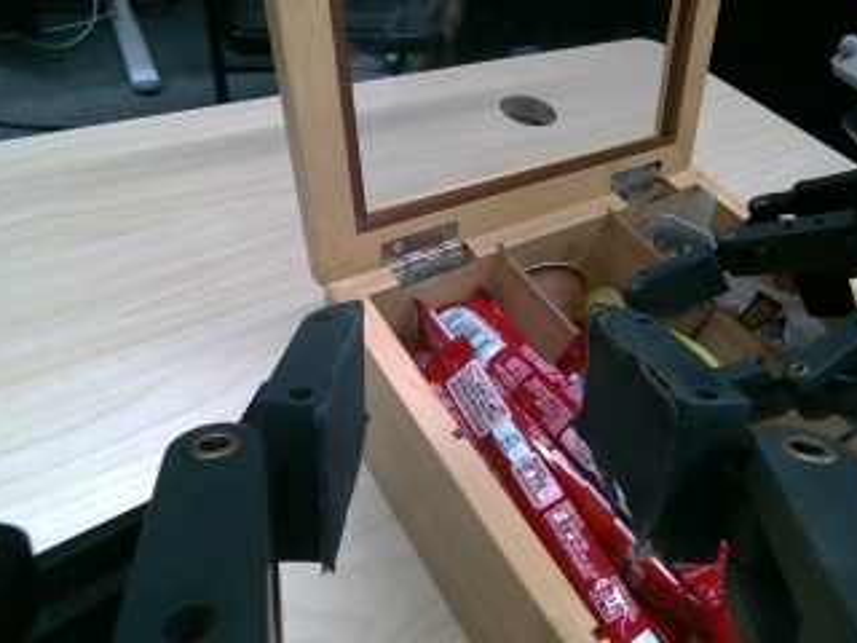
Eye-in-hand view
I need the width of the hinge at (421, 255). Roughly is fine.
I'd put it at 2 cm.
